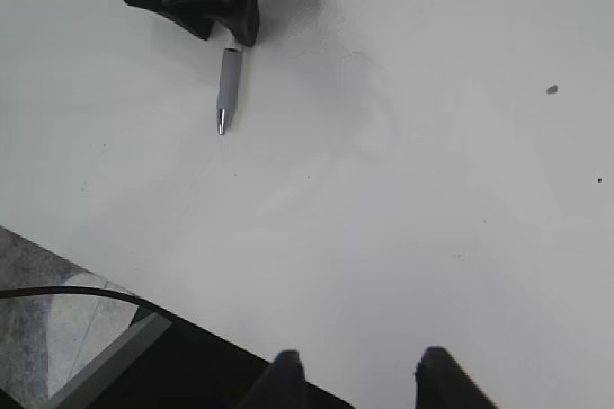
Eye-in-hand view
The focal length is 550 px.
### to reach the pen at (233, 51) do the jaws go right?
No

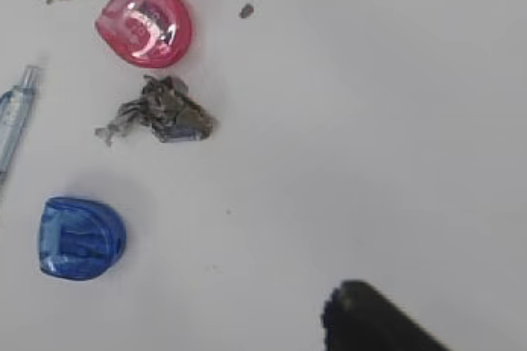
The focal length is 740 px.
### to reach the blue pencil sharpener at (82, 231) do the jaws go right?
No

